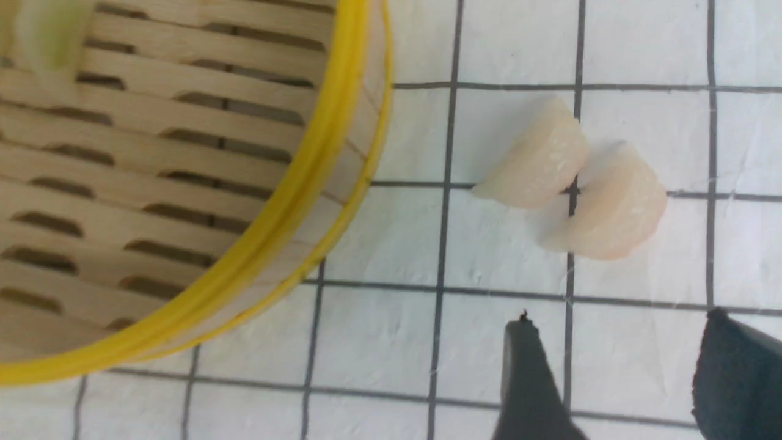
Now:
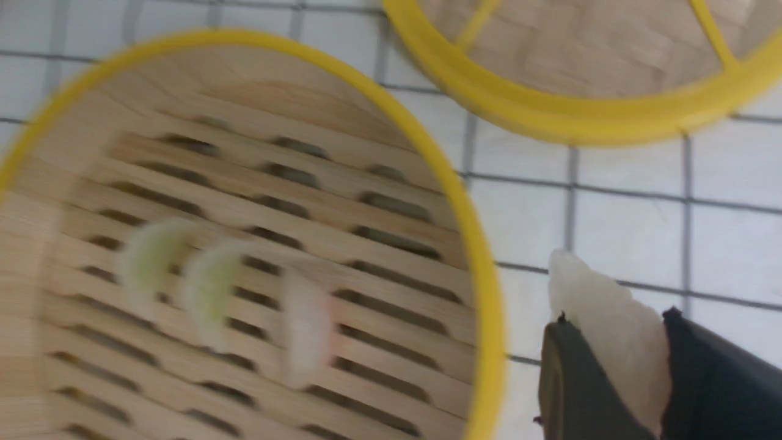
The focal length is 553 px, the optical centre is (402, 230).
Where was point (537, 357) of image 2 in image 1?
[420, 81]
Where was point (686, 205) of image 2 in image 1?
out of view
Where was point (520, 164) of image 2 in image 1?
out of view
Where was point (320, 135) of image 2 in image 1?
out of view
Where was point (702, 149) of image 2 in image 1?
out of view
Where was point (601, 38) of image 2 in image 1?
out of view
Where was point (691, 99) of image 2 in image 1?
out of view
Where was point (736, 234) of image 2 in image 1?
out of view
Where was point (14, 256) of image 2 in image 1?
out of view
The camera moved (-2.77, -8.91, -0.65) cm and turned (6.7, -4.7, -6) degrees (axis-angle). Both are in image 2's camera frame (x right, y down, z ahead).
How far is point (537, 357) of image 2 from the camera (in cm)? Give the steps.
In image 1: (420, 81)
Lens distortion: small
Corrected for the turn = (420, 81) rotated by (-6.7, 4.7, 6) degrees = (477, 153)
Parallax in y = 153 − 357 = -204 px
Pixels from centre = 153 − 230 = -77 px
Depth = (focal length × move down − pixels from centre × move ahead) ÷ parallax = (553 × (-8.91) − (-77) × (-0.65)) ÷ (-204) = (-4927.23 − 50.05) ÷ (-204) = -4977.28 ÷ (-204) = 24.4 cm
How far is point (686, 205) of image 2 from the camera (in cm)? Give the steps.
In image 1: out of view, so can't triangulate
Estimated depth ≈ 24.6 cm
